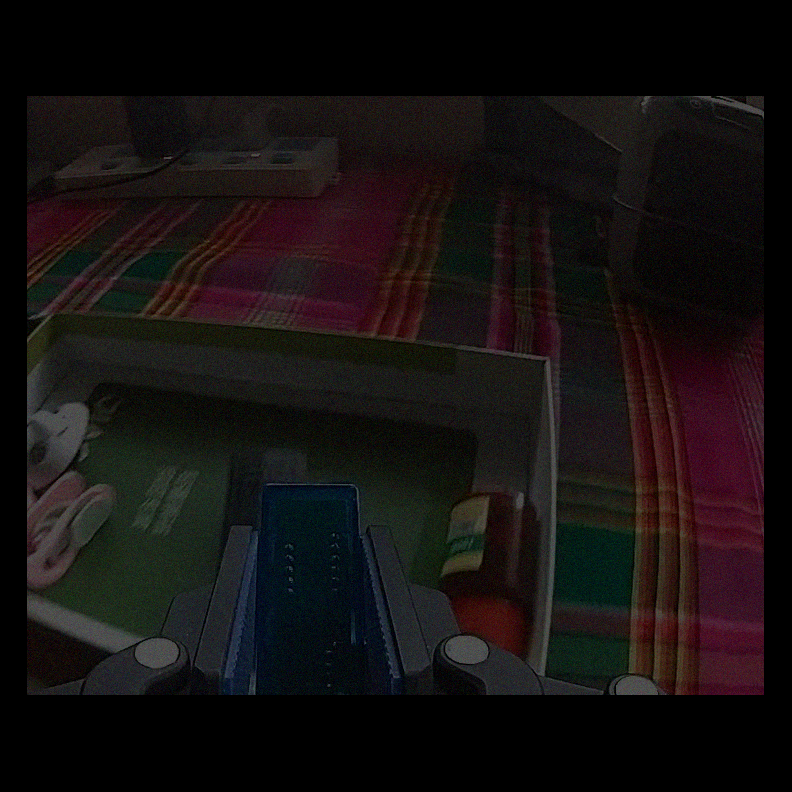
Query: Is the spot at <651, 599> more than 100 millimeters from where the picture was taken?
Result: yes
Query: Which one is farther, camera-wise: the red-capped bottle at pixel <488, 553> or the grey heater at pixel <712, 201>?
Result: the grey heater
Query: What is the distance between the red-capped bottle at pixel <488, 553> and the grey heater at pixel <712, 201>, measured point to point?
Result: 233 millimeters
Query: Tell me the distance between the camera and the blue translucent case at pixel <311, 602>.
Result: 110 millimeters
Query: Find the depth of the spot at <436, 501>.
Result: 219 millimeters
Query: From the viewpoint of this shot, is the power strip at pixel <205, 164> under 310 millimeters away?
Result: no
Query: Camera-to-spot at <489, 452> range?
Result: 235 millimeters
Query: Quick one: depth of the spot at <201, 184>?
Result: 417 millimeters
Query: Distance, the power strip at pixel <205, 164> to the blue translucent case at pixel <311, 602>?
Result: 409 millimeters
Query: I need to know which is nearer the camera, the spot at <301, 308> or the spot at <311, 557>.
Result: the spot at <311, 557>
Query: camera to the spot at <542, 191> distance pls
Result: 434 millimeters
